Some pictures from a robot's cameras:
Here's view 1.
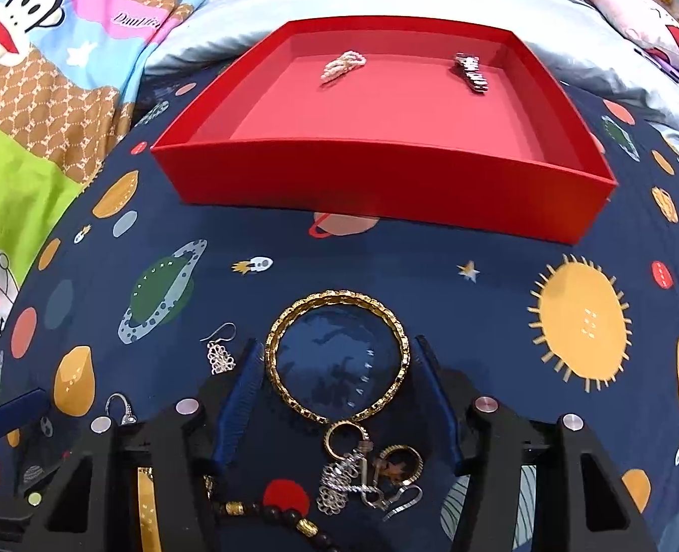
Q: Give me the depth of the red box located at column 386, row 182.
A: 5.3 in
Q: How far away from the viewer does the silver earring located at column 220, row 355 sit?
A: 5.2 in
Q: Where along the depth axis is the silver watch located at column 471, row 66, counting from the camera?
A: 8.5 in
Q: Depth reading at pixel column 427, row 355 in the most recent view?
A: 4.0 in
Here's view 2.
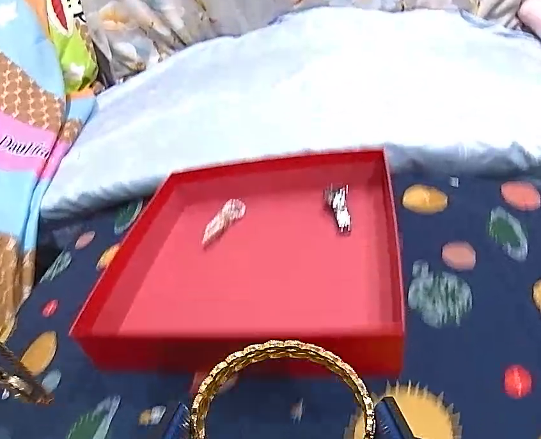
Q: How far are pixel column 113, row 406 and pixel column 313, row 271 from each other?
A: 7.7 in
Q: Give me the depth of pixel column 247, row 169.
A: 17.0 in
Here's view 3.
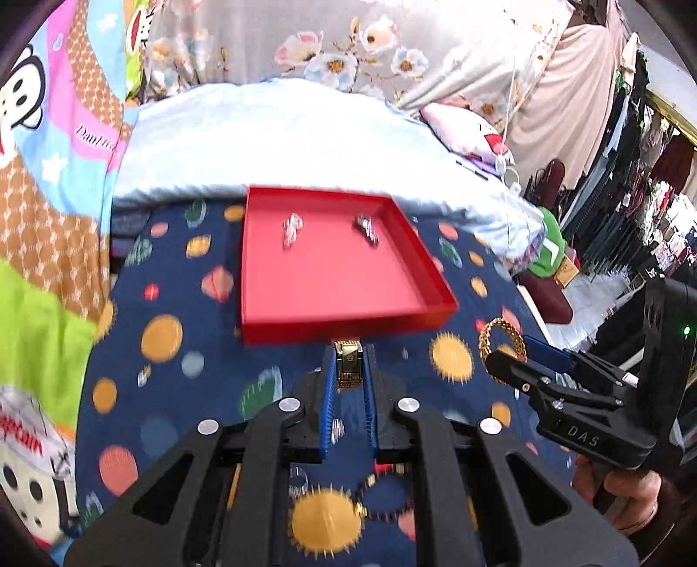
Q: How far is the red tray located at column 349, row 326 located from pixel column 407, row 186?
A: 15.3 in
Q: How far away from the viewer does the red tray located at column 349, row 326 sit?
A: 10.3 in
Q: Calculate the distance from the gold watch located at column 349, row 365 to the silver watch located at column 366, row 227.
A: 12.8 in
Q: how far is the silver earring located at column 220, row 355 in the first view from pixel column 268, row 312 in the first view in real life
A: 1.2 in
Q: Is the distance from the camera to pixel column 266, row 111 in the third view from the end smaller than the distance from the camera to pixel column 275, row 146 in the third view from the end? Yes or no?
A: No
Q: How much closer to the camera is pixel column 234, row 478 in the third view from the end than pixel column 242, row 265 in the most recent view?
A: 6.0 in
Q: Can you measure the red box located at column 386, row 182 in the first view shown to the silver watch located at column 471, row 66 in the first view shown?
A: 7.7 in
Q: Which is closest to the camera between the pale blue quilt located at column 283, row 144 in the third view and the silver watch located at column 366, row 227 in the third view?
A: The silver watch
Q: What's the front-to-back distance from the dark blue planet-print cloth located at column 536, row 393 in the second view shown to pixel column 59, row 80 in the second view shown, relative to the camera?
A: 22.4 in
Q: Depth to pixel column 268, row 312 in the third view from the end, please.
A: 5.6 in
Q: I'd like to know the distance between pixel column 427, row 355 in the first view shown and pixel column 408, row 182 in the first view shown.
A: 2.9 in
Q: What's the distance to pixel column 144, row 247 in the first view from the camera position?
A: 6.8 in
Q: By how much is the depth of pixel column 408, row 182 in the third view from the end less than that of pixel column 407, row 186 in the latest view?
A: 15.8 in
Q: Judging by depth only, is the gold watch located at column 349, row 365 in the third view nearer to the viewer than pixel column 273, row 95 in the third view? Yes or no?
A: Yes
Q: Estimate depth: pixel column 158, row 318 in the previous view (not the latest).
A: 12.8 in
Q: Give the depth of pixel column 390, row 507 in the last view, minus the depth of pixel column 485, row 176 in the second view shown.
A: -9.5 in
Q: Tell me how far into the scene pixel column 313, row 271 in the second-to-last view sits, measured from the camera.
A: 13.1 in
